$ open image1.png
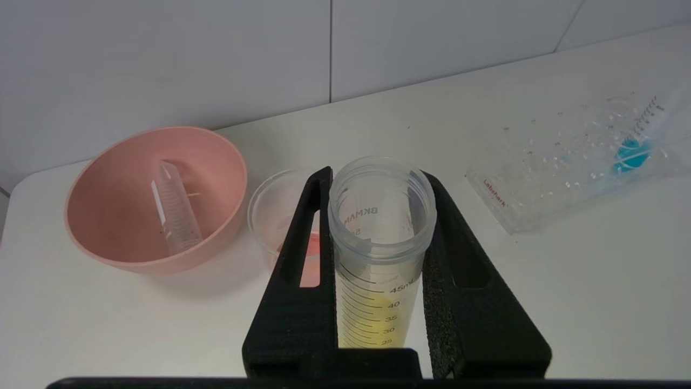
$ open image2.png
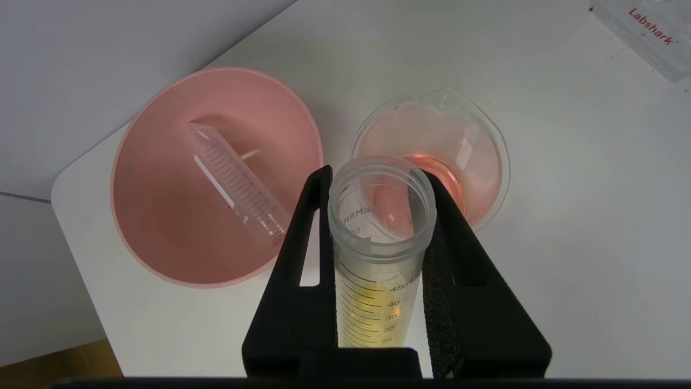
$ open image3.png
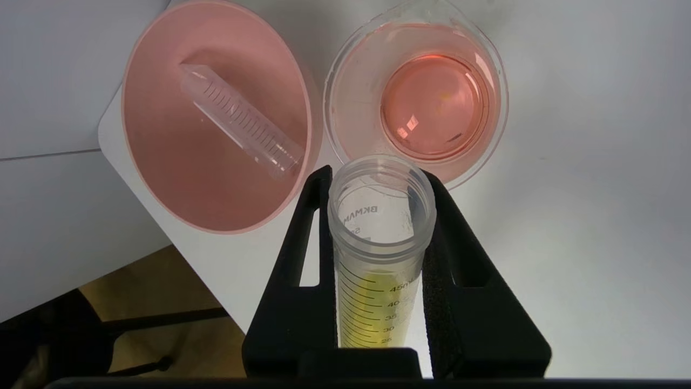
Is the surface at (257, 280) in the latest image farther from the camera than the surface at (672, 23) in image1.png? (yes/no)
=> no
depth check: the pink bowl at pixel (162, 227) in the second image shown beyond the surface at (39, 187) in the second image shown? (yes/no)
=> no
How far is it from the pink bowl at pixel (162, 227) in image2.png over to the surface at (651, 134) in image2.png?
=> 375 millimetres
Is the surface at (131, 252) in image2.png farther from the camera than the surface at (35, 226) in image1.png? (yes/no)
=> no
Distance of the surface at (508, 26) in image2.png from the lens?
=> 297 millimetres
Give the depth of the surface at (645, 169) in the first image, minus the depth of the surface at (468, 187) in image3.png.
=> 174 millimetres
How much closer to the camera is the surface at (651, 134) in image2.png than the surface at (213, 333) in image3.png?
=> 1171 millimetres
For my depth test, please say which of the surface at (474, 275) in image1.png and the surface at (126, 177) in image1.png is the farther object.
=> the surface at (126, 177) in image1.png
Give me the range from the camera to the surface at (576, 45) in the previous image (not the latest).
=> 284 millimetres
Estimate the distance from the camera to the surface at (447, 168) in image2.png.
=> 275 millimetres
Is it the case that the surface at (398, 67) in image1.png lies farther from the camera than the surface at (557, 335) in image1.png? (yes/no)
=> yes
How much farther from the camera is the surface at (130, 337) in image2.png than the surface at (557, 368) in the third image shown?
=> 40 millimetres
